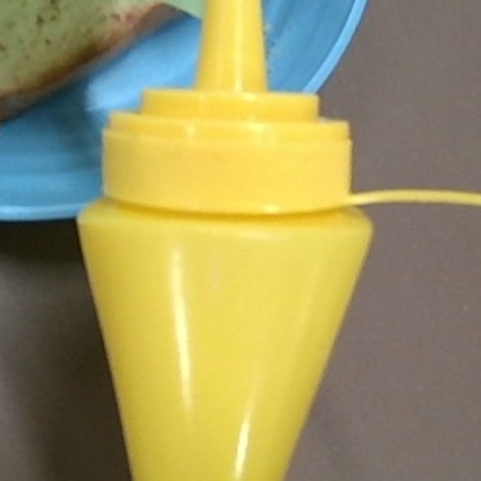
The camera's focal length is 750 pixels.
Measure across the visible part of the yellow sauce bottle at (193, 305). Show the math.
Actual size ≈ 3.5 cm
Edges: (90, 274), (330, 347)
Size in pixels = √((330 - 90)² + (347 - 274)²) = 251 px
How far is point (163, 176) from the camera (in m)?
0.095
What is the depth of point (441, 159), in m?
0.243
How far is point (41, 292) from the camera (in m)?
0.190
